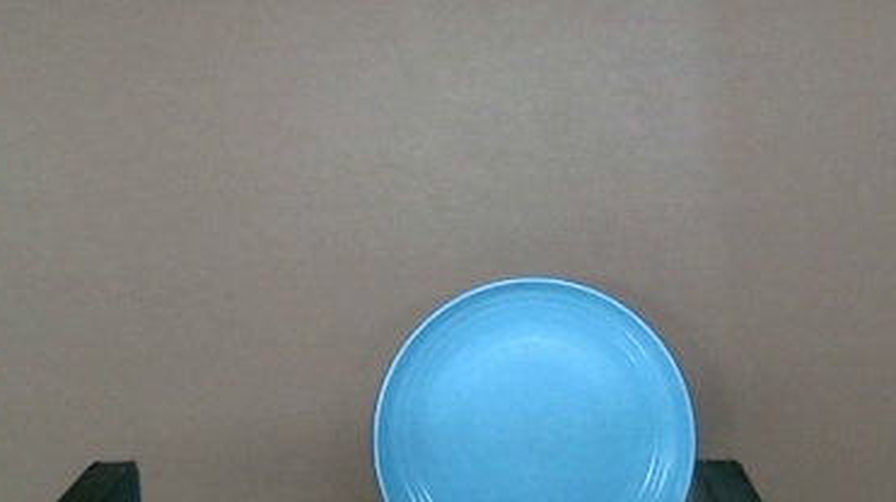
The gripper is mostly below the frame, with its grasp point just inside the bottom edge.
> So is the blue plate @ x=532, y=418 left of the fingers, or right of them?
right
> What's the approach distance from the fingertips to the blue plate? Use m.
0.418 m
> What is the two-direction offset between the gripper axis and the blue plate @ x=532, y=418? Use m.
right by 0.044 m, down by 0.160 m
